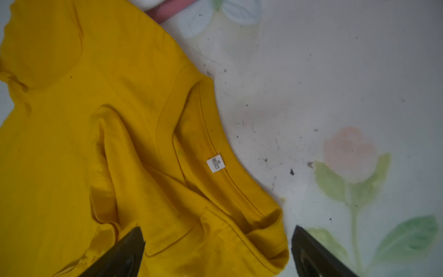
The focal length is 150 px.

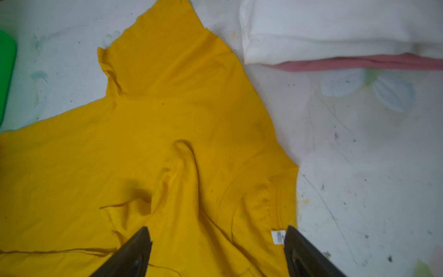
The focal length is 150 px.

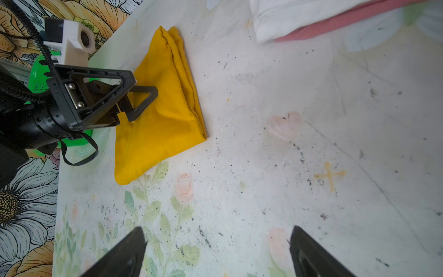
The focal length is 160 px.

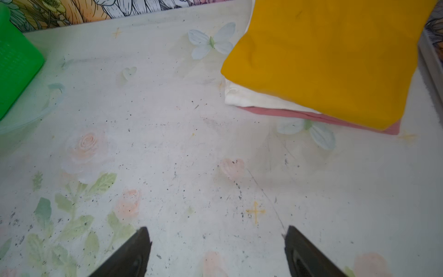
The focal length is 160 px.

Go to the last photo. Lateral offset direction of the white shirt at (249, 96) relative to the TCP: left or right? right
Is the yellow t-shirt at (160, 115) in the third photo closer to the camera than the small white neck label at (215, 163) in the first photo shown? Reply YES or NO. NO
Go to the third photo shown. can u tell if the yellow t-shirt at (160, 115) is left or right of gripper left
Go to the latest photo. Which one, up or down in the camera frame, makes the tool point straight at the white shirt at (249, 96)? up
